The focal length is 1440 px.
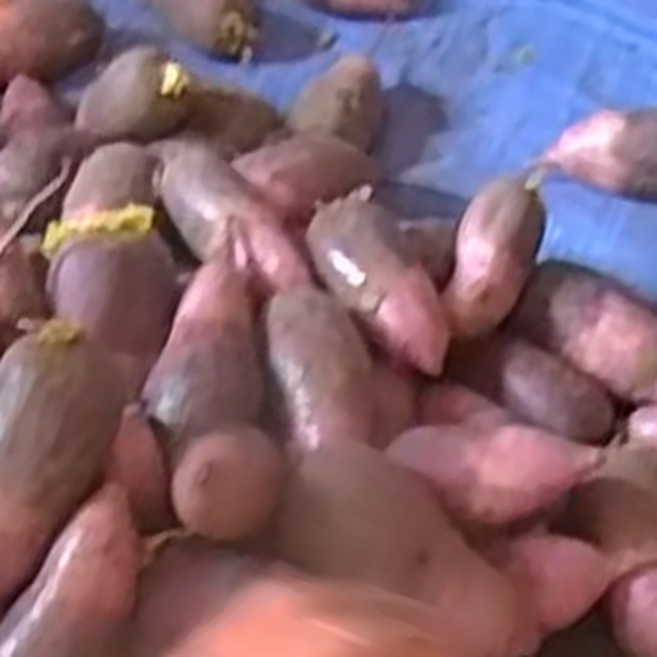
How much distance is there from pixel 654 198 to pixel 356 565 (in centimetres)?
47.5

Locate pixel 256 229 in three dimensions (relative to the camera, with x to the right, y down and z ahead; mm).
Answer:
(-49, -66, 991)

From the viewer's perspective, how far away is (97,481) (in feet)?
2.63

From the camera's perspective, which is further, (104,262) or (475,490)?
(104,262)

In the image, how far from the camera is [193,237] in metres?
1.01

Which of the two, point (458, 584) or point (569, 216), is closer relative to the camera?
point (458, 584)

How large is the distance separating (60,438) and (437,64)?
0.65 metres

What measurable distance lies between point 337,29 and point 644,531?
599 mm

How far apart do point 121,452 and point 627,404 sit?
1.167 ft

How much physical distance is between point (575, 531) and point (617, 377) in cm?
12.6

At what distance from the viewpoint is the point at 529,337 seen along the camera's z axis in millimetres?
1006

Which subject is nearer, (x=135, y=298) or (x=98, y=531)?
(x=98, y=531)

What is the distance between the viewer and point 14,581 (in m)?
0.78

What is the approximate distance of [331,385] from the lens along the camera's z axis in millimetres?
897

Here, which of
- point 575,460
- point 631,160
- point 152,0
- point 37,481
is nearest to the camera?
point 37,481

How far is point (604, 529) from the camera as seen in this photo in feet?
2.94

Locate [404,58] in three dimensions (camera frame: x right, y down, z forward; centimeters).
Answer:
(6.7, -23.6, 130.5)

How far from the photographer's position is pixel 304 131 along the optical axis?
1.14 meters

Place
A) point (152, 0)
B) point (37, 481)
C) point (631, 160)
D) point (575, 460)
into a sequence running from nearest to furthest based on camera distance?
point (37, 481), point (575, 460), point (631, 160), point (152, 0)

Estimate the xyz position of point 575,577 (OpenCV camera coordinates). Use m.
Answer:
(0.147, 0.147, 0.843)

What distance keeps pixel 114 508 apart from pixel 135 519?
0.070 ft

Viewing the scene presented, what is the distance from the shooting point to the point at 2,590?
0.78 m

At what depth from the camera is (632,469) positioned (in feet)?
2.95
